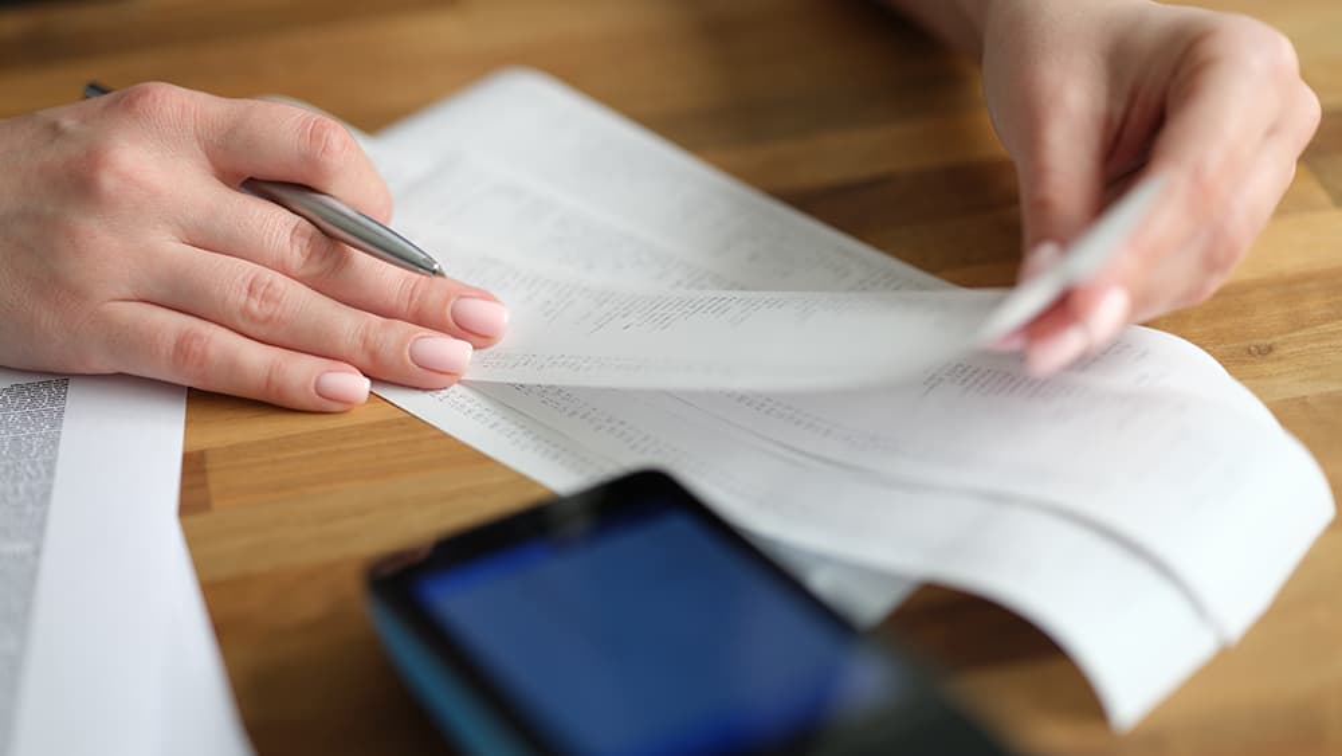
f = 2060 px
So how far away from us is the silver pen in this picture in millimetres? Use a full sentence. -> Looking through the camera, the silver pen is about 539 mm away.
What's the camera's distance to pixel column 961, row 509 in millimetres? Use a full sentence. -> Looking through the camera, pixel column 961, row 509 is about 451 mm away.
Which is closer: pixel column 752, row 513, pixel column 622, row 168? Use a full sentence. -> The nearer to the camera, of pixel column 752, row 513 and pixel column 622, row 168, is pixel column 752, row 513.
